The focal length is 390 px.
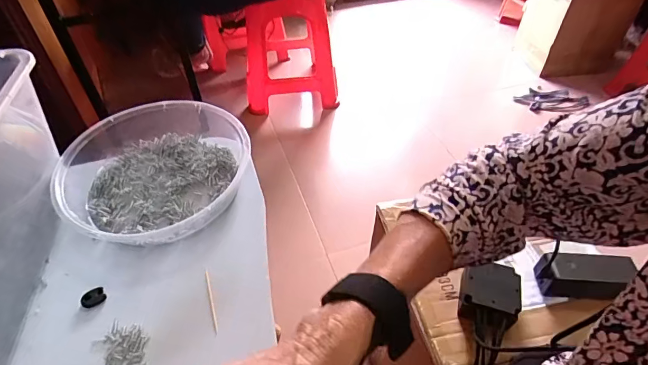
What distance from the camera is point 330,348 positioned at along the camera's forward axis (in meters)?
0.216

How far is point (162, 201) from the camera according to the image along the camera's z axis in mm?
402

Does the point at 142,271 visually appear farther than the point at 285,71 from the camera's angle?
No

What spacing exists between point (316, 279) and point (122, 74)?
1258mm

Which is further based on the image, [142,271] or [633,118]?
[142,271]

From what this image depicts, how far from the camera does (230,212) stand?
390mm

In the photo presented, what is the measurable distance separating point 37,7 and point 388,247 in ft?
4.670

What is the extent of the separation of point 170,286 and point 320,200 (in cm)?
168.7

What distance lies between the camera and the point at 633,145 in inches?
9.37

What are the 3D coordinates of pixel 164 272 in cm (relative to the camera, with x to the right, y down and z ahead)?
(-14.4, 8.1, 35.5)

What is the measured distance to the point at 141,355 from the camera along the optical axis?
305 millimetres

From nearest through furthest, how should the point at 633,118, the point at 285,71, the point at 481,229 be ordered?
the point at 633,118, the point at 481,229, the point at 285,71

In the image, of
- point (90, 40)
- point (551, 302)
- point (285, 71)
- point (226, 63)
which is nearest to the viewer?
point (551, 302)

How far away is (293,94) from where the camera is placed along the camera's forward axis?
5.984 feet

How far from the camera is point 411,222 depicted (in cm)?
28.9

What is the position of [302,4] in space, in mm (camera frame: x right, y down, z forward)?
(-83, -691, 1533)

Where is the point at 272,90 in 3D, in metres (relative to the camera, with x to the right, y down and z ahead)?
(-0.231, -0.412, 1.772)

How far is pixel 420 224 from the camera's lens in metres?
0.285

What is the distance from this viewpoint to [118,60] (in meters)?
1.663

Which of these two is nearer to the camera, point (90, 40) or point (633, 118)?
point (633, 118)

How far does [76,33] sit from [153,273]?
156.2 cm

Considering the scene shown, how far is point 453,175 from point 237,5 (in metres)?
1.473

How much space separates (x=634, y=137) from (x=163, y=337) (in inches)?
14.05
